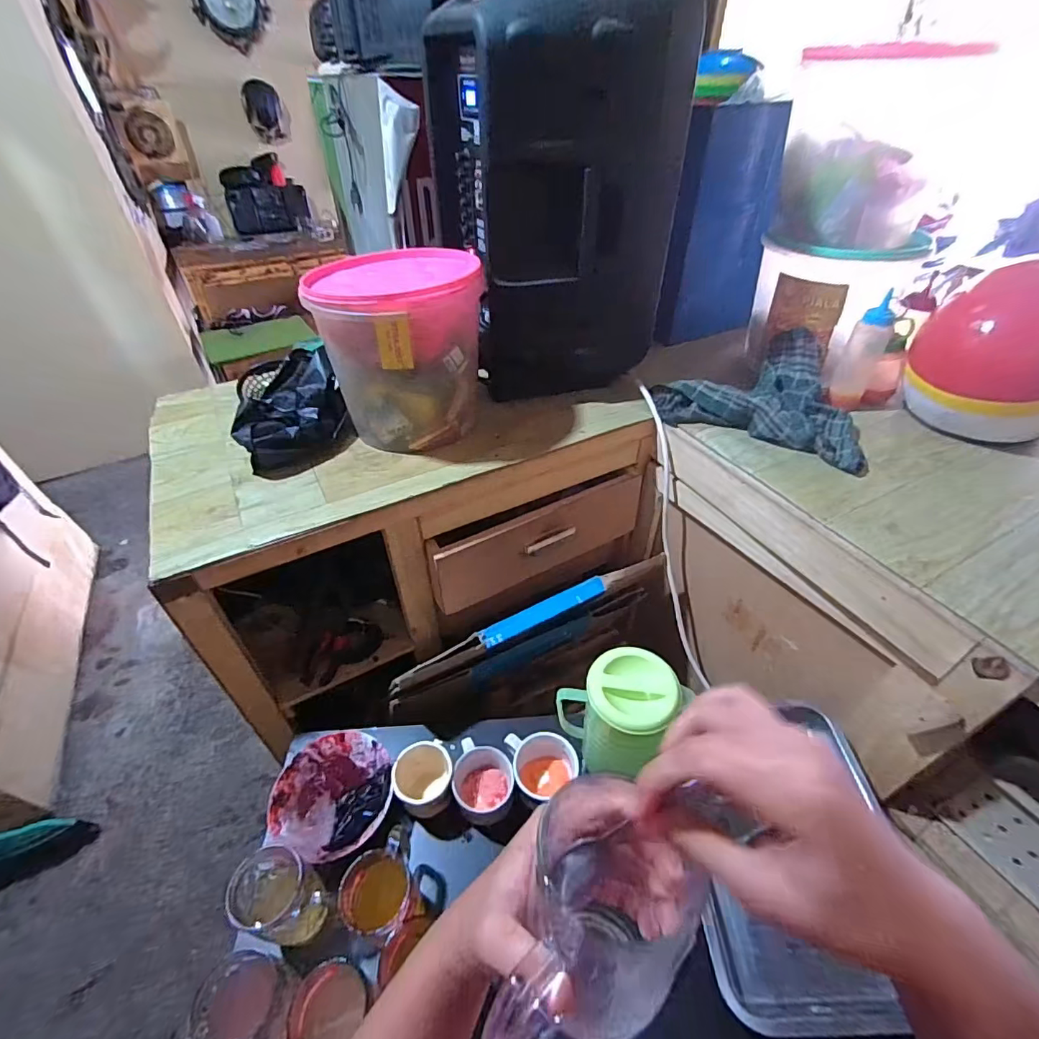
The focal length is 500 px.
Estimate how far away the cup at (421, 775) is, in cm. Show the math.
Endpoints: (422, 740), (422, 818)
Physical size ≈ 10.6 cm
Apparent size = 818 − 740 = 78 px
Depth = focal length × physical size / apparent size = 500 × 10.6 / 78 = 67.9 cm
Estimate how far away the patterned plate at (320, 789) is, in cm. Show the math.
Endpoints: (328, 733), (328, 863)
Physical size ≈ 17.3 cm
Apparent size = 863 − 733 = 130 px
Depth = focal length × physical size / apparent size = 500 × 17.3 / 130 = 66.5 cm
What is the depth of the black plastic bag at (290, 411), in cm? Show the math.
Endpoints: (231, 436), (340, 388)
Physical size ≈ 19.2 cm
Apparent size = √((340 − 231)² + (436 − 388)²) = 119 px
Depth = focal length × physical size / apparent size = 500 × 19.2 / 119 = 80.7 cm
